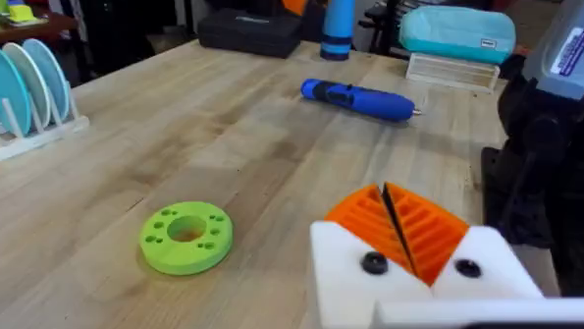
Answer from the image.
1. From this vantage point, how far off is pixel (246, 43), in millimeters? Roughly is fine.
It's about 874 millimeters away.
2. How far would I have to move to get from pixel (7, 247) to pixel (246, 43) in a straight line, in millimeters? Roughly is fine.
Roughly 662 millimeters.
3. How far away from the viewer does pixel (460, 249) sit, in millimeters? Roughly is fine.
Maybe 115 millimeters.
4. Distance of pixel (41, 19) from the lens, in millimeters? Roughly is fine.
Somewhere near 1360 millimeters.
